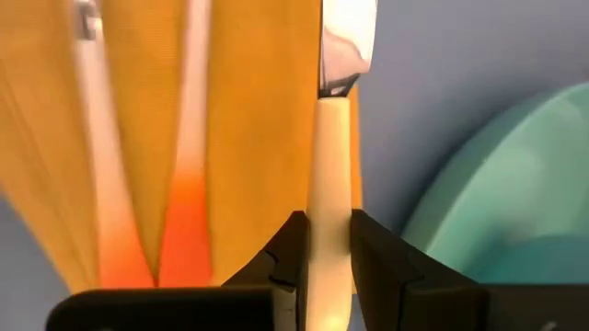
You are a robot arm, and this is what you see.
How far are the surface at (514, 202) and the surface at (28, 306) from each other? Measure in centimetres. 26.9 centimeters
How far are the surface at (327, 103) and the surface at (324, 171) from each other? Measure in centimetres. 2.2 centimeters
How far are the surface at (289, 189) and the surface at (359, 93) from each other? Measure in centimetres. 5.2 centimeters
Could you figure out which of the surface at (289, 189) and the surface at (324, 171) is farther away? the surface at (289, 189)
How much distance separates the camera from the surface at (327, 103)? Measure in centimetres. 9.5 centimeters
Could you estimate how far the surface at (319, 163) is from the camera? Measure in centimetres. 9.7 centimeters
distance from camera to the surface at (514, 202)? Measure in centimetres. 21.0 centimeters
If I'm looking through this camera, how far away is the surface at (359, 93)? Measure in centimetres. 12.9 centimeters
